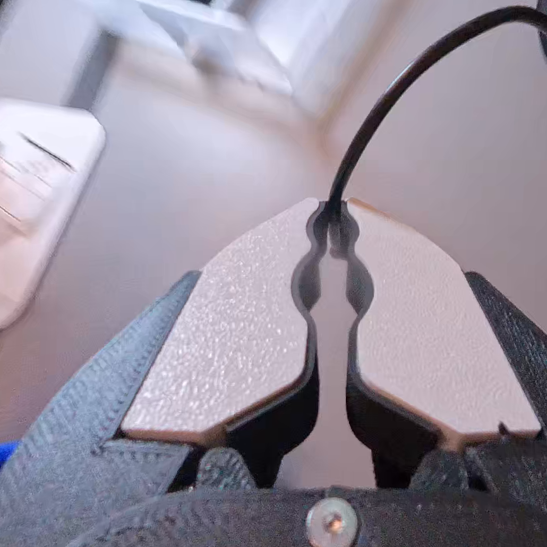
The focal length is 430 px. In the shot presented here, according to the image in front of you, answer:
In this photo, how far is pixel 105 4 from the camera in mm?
415

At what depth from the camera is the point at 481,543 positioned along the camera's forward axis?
1.91 inches

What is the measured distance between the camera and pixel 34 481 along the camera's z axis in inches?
2.59

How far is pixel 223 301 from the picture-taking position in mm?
91

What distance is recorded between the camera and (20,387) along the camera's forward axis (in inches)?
16.55

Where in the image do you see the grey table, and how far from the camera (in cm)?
(543, 275), 28.8 cm

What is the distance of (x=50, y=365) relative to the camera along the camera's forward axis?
416 millimetres

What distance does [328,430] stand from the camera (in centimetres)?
32.1

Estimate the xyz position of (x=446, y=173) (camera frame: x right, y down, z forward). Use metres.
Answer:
(0.145, -0.083, 0.329)

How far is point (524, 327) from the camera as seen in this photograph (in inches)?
3.03
